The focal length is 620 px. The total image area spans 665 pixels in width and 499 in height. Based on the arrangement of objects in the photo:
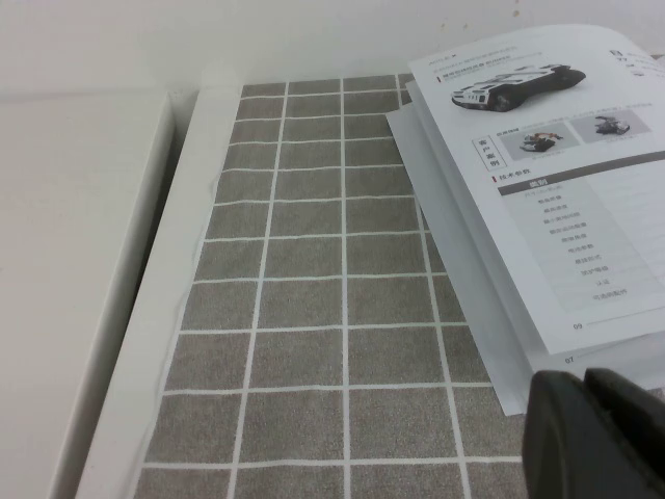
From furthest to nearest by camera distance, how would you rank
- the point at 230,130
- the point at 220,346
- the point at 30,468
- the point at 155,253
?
the point at 230,130 → the point at 155,253 → the point at 220,346 → the point at 30,468

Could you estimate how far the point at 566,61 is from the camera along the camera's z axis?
0.428 m

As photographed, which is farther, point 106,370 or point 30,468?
point 106,370

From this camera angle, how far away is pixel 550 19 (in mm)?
536

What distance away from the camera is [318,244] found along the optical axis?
383mm

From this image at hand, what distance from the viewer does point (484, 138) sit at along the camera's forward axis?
401mm

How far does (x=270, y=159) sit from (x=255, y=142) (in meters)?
0.030

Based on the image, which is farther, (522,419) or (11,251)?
(11,251)

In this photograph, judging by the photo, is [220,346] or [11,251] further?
[11,251]

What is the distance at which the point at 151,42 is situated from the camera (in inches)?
21.16

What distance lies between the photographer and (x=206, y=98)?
550mm

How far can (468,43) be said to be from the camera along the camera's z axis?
0.547m

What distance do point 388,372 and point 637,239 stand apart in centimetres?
14.1

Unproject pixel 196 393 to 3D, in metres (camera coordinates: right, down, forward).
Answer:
(-0.066, 0.068, 0.302)

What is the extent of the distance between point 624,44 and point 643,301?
23.0 centimetres

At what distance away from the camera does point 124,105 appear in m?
0.550

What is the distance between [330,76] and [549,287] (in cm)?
33.1

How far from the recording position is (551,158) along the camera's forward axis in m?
0.362

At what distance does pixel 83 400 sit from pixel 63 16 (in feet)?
1.165

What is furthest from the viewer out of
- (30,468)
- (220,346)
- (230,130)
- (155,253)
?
(230,130)

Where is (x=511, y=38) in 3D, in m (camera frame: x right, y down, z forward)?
(0.131, -0.157, 0.462)

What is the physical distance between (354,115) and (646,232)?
0.850 ft

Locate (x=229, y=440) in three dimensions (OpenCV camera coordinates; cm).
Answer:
(-4.7, 8.5, 28.0)
